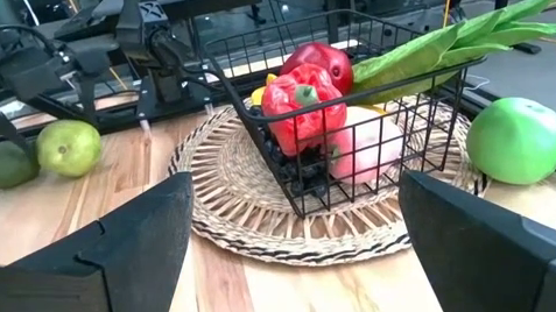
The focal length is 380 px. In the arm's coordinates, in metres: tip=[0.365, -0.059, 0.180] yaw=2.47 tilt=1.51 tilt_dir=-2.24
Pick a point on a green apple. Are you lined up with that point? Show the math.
Green apple: at (516, 139)
Spot straight below the gripper: below the image
Offset right in the image ~ 0.198 m
Offset up in the image ~ 0.207 m
Image right, in the arm's axes = (cos(yaw), sin(yaw)) = (cos(2.47), sin(2.47)) = (-0.783, 0.622)
Image up, in the arm's axes = (-sin(yaw), cos(yaw)) = (-0.622, -0.783)
Move = offset right * image right + offset up * image up = 0.198 * (-0.783, 0.622) + 0.207 * (-0.622, -0.783) = (-0.284, -0.039) m
Goal = tip + move = (0.365, -0.059) + (-0.284, -0.039) = (0.081, -0.098) m
Distance to move = sqrt((-0.284)**2 + (-0.039)**2) = 0.287 m
Lined up (within 0.02 m)? 0.287 >= 0.02, so no
